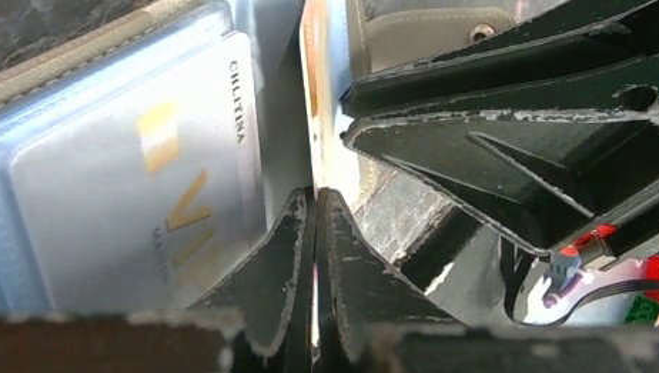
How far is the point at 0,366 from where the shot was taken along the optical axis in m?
0.03

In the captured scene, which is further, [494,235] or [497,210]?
[494,235]

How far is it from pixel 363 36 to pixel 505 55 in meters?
0.05

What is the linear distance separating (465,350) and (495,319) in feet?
1.20

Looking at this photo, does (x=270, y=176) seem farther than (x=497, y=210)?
No

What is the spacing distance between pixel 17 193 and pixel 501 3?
9.18 inches

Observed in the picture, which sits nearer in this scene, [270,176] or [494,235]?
[270,176]

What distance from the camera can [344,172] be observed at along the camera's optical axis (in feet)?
0.68

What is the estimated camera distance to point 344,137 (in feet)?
0.61

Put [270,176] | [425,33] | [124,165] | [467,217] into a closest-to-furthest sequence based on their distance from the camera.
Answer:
1. [124,165]
2. [270,176]
3. [425,33]
4. [467,217]

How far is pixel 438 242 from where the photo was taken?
1.009 feet

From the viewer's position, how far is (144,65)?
126 mm

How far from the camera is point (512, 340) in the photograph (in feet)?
0.11

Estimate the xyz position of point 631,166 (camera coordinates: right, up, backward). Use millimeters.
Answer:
(90, 6, -185)

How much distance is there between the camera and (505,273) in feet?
1.19

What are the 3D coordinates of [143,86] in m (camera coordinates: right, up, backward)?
(-0.038, 0.021, -0.125)

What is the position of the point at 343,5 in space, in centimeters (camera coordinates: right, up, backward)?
(0.4, 5.5, -18.4)

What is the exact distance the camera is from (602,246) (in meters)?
0.20

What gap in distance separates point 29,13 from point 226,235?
68 mm

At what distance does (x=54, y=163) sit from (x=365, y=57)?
118mm

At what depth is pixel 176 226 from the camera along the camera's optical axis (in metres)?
0.14

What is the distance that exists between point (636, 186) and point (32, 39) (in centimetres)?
16.5

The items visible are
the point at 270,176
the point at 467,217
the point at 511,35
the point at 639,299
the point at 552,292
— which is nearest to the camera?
the point at 270,176
